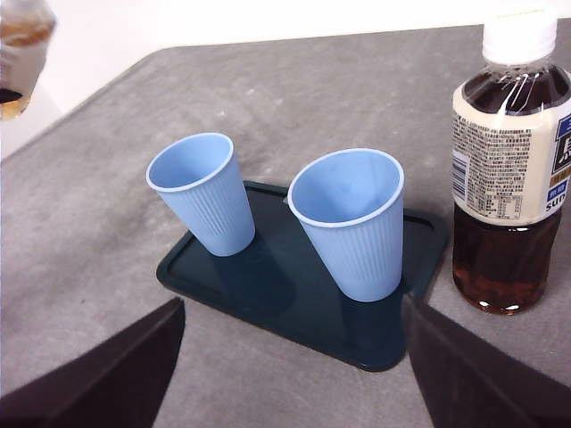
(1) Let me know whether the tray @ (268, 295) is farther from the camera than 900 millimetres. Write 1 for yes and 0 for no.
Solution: 0
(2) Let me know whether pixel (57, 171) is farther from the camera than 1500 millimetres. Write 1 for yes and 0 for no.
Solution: 0
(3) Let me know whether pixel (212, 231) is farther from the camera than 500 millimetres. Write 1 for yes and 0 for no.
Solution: 0
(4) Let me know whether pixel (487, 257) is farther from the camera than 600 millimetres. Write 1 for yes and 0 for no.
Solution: 0
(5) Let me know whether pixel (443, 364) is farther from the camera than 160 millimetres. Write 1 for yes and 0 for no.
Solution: 0
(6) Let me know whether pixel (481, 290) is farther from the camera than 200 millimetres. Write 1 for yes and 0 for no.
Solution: 1
